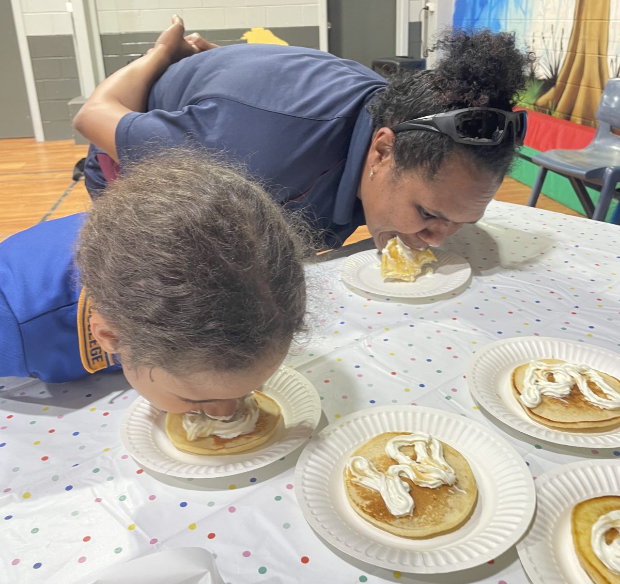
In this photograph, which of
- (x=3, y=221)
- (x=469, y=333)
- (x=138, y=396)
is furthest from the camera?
(x=3, y=221)

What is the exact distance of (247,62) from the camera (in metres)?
1.50

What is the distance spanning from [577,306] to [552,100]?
124 inches

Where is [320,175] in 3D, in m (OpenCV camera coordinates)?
(0.03, -0.33, 1.56)

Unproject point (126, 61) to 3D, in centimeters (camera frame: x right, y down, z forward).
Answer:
(-197, -248, 586)

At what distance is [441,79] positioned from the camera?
4.31ft

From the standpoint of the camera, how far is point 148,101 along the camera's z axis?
1718 mm

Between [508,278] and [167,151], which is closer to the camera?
[167,151]

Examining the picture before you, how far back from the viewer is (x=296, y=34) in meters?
5.90

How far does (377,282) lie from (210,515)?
0.81 metres

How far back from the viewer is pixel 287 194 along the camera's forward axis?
1.51m

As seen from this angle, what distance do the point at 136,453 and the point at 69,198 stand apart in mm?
3713

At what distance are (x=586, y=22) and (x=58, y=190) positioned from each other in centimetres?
391

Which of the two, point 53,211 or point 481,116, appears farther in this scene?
point 53,211

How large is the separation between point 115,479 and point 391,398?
1.59ft

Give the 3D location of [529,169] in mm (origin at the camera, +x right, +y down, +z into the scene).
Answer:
(1638, -912, 4059)

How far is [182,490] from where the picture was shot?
31.4 inches

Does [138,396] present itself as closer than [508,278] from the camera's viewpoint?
Yes

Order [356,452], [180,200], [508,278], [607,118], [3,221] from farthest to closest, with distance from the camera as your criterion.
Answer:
1. [3,221]
2. [607,118]
3. [508,278]
4. [356,452]
5. [180,200]

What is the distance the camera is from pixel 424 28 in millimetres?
5793

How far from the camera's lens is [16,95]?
5.84 m

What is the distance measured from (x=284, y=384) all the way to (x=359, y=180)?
759 millimetres

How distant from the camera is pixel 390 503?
0.75m
